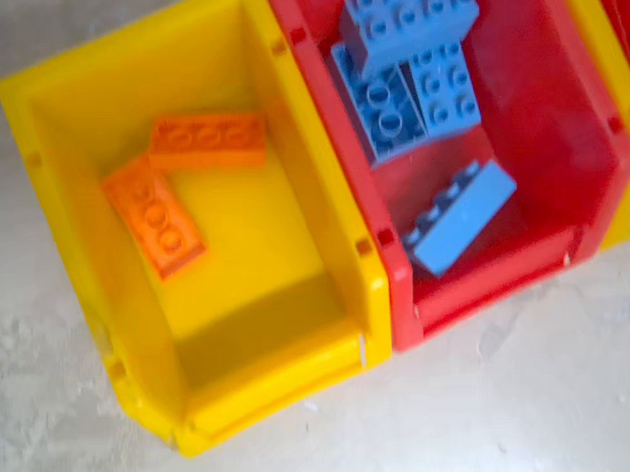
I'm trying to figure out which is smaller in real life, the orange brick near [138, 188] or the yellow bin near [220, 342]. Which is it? The orange brick.
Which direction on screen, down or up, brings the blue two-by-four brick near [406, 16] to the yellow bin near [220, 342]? Down.
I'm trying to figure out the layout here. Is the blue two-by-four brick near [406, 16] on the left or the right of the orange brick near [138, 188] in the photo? Right.
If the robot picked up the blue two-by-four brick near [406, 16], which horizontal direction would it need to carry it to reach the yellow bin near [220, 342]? Left.
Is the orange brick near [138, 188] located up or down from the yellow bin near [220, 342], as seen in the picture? Up.
